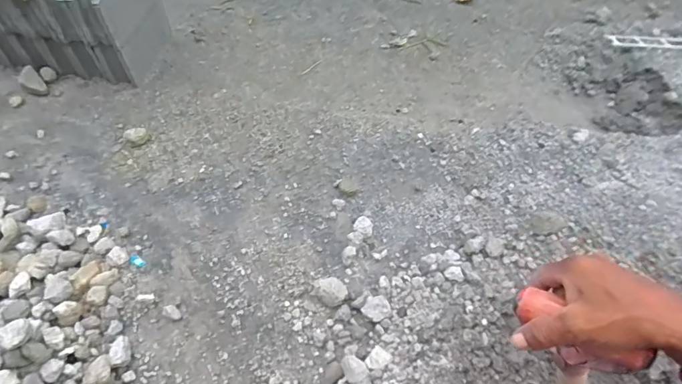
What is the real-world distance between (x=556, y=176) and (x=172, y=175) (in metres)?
1.406

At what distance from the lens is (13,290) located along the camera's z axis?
1.269 m

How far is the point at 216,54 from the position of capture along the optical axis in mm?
2033

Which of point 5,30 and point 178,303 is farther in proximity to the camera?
point 5,30

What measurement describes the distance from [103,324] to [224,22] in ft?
5.076

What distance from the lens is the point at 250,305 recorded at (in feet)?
4.447

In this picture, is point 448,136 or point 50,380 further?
point 448,136

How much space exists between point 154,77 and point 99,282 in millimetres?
1024

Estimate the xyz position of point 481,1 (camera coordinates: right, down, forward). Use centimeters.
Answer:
(74.0, -100.5, 226.5)

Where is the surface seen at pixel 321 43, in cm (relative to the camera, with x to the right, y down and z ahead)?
(-9.7, -73.0, 210.2)

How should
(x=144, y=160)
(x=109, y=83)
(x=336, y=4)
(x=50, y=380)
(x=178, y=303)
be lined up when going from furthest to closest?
(x=336, y=4)
(x=109, y=83)
(x=144, y=160)
(x=178, y=303)
(x=50, y=380)

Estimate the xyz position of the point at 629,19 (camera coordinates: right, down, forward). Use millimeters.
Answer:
(1352, -810, 2009)

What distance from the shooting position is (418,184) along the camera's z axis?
1616 mm

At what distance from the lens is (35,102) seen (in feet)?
6.111

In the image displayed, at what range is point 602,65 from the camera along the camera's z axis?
1.849 m

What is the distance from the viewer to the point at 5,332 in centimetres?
115.7

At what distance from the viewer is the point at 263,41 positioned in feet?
6.834

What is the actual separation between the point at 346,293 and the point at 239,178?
612 millimetres

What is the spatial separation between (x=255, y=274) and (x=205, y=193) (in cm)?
38.6

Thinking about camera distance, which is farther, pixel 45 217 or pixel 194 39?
pixel 194 39

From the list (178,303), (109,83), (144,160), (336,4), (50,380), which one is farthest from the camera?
(336,4)

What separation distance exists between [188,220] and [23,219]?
0.554 m

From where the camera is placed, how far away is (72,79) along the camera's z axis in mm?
1917
